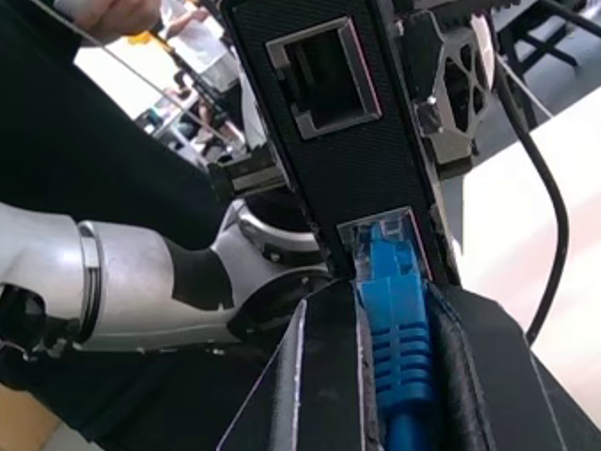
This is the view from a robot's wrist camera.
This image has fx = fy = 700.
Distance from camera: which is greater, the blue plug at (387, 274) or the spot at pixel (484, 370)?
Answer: the blue plug at (387, 274)
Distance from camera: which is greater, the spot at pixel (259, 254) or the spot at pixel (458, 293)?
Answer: the spot at pixel (259, 254)
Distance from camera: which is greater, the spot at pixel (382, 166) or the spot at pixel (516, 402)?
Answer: the spot at pixel (382, 166)
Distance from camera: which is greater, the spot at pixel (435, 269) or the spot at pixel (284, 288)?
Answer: the spot at pixel (284, 288)
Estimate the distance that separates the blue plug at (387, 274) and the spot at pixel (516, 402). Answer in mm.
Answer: about 36 millimetres
